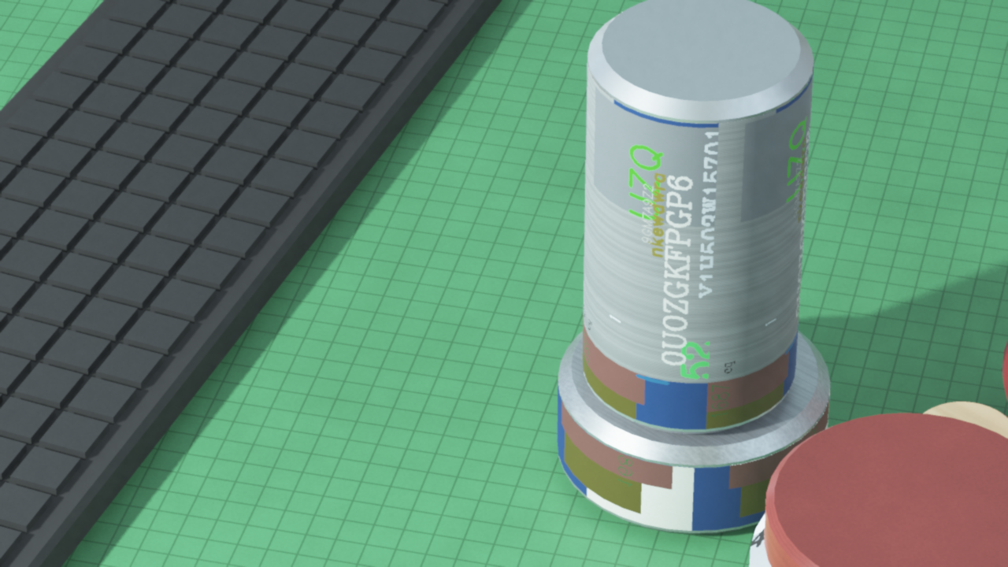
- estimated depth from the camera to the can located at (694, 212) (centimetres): 107.9
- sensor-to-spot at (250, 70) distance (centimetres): 132.8
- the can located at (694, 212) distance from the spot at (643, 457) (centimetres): 9.1
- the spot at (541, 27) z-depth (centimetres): 138.2
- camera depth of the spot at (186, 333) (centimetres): 120.8
